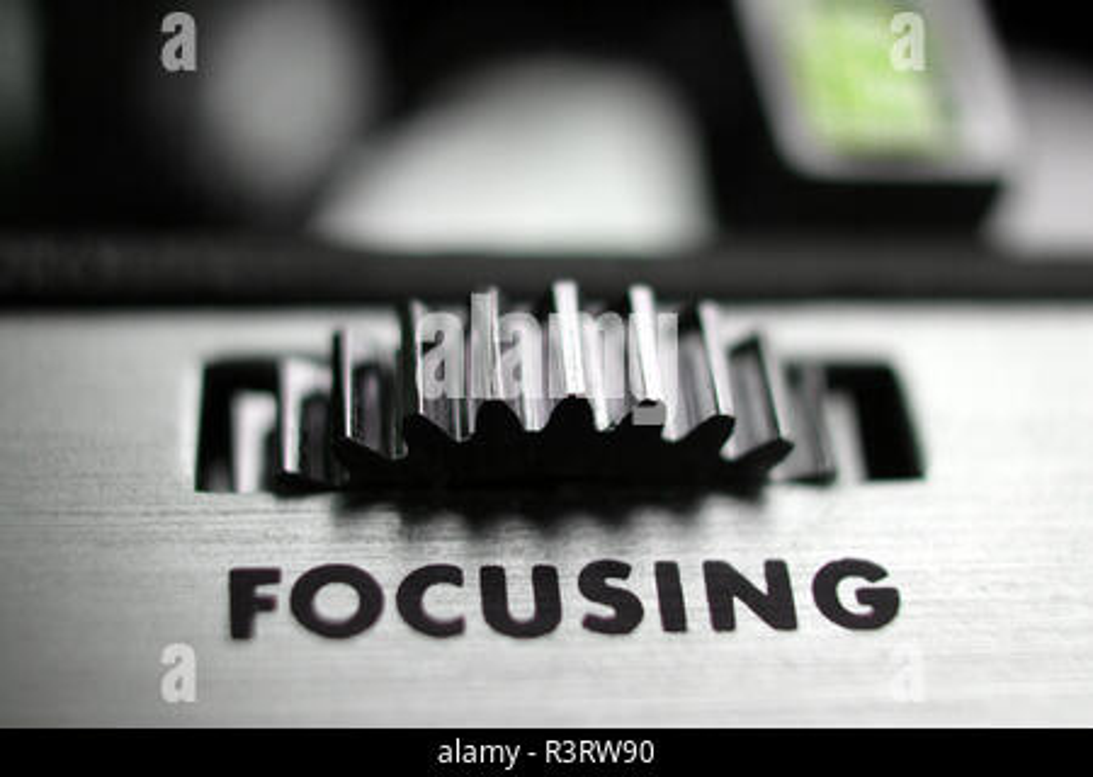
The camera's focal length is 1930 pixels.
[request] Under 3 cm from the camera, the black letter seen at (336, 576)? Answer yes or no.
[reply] no
